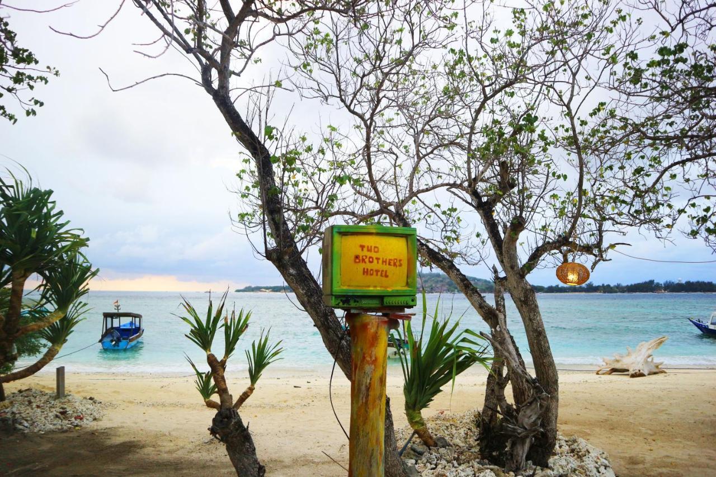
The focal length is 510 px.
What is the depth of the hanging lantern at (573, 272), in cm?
548.0
